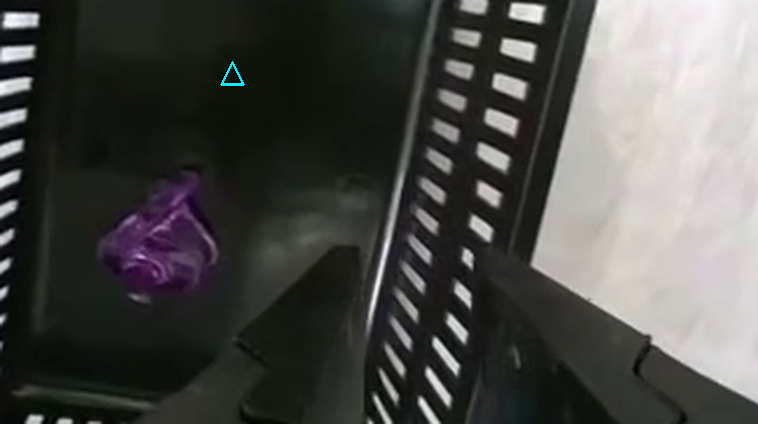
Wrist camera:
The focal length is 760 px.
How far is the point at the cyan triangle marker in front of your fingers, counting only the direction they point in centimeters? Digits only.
7.1
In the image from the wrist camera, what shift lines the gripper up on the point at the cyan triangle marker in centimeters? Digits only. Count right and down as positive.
[-3.8, -1.3]
